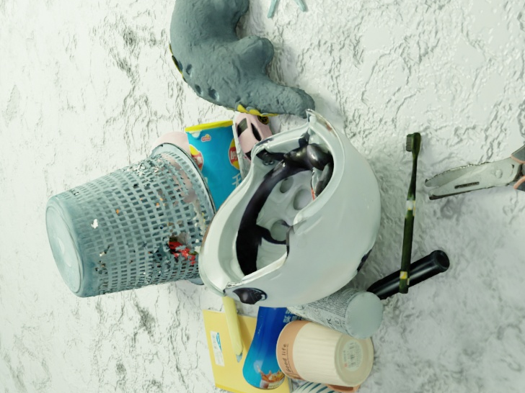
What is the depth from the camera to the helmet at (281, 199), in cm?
80.4
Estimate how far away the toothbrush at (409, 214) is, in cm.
75.9
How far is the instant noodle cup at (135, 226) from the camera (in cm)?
117.4
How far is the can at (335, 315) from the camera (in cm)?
84.4
